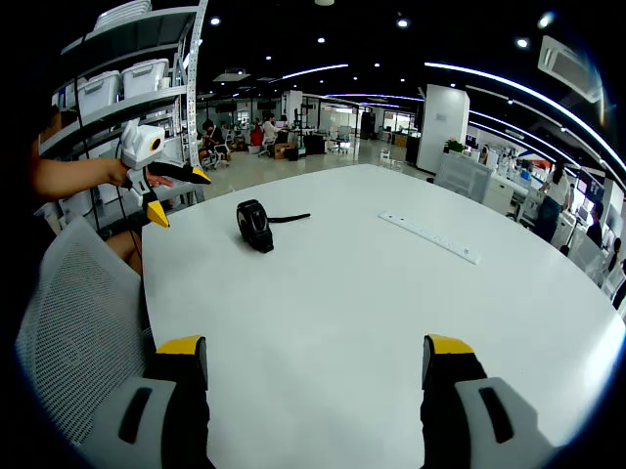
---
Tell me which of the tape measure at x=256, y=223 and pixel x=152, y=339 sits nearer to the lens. Pixel x=152, y=339
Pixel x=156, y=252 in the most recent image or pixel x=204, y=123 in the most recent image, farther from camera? Pixel x=204, y=123 in the most recent image
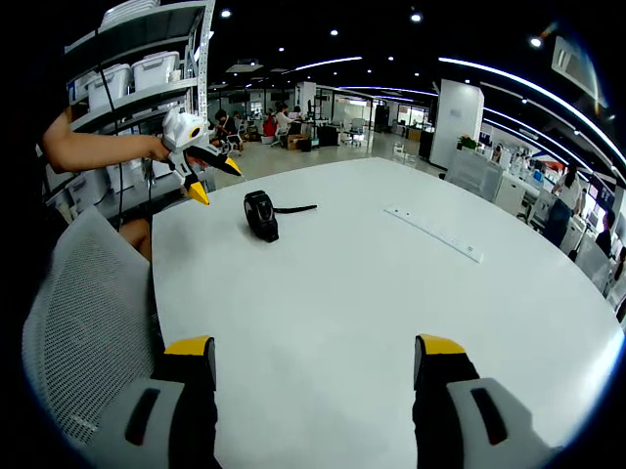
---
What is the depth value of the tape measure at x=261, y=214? Roughly 0.392 metres
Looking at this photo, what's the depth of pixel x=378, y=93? Roughly 5.061 metres
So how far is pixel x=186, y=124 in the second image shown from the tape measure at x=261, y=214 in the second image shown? Roughly 0.234 metres
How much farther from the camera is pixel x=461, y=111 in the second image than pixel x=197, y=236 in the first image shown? 2.994 metres
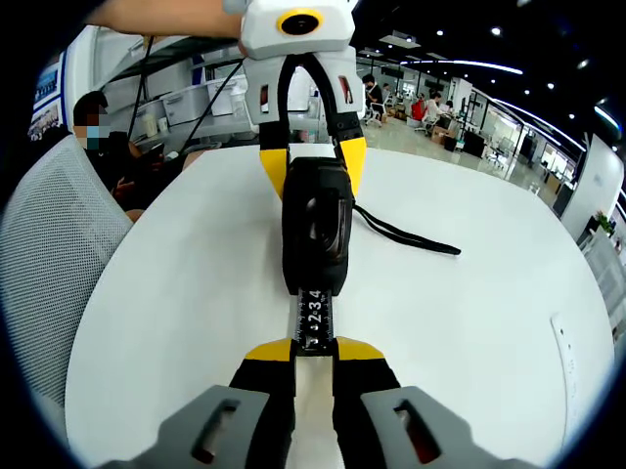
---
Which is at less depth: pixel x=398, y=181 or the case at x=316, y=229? The case at x=316, y=229
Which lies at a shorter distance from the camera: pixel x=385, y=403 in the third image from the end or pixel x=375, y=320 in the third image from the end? Pixel x=385, y=403 in the third image from the end
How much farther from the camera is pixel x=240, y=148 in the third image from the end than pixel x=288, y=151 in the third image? 5.082 metres
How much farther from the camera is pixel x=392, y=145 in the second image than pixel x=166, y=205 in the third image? 4.967 metres
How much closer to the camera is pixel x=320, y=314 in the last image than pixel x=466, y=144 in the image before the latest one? 2.366 metres
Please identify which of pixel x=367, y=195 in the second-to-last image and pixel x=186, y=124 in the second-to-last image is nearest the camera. Pixel x=186, y=124 in the second-to-last image
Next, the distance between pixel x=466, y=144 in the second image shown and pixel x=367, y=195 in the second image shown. Roughly 3.331 metres
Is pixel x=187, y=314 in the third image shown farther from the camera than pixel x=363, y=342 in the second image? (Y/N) N
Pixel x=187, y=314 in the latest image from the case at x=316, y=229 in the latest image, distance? Roughly 0.123 metres
